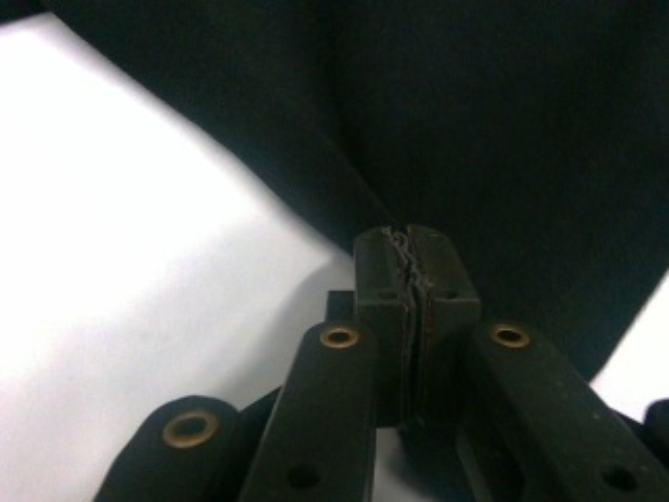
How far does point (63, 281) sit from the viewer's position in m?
0.116

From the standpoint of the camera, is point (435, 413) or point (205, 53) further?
point (205, 53)

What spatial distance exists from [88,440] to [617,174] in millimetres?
149

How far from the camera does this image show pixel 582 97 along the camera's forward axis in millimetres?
136

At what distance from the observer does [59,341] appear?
110mm

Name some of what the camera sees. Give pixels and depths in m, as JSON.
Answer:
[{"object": "black cloth", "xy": [540, 126], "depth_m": 0.130}]

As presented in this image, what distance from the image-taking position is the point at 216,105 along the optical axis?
0.388ft

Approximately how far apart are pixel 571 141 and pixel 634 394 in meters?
0.071

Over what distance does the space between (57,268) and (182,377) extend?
43mm

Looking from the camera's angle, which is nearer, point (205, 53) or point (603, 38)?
point (205, 53)

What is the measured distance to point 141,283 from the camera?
11.7cm

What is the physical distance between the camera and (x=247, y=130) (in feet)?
0.381

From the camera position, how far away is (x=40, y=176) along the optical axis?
12.5 centimetres

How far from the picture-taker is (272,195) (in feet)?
0.362

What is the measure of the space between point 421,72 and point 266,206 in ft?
0.207

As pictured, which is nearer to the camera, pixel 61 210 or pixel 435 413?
pixel 435 413

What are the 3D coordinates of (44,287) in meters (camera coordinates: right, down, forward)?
(-0.071, 0.009, 0.115)

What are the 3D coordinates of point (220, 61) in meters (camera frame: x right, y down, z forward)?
(-0.030, -0.050, 0.121)
